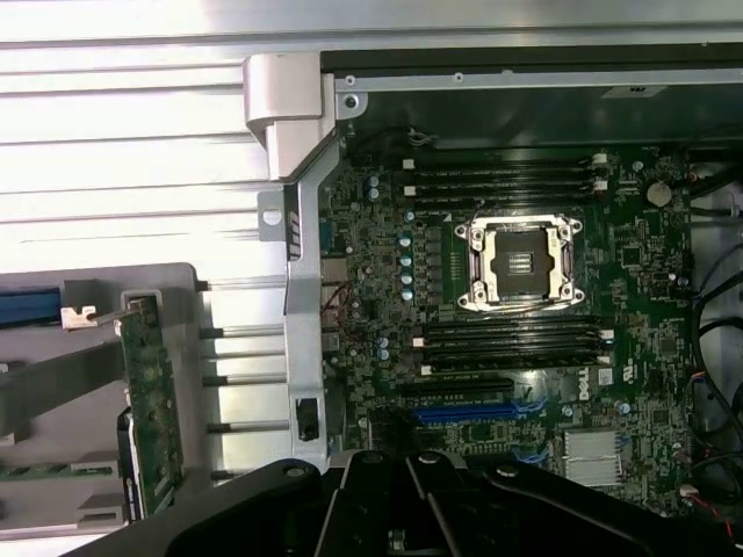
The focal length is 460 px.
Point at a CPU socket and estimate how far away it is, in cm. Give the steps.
Pixel: (519, 254)
Endpoints: (468, 265), (572, 262)
Size in pixels = √((572 - 468)² + (265 - 262)²) = 104 px
Actual size ≈ 8.3 cm
Distance from the camera = focal length × actual size / size in pixels = 460 × 8.3 / 104 = 36.7 cm
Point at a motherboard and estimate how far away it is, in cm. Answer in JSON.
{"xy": [504, 304], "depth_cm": 36.0}
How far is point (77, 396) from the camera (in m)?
0.31
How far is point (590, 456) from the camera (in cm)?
36.3
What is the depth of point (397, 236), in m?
0.36
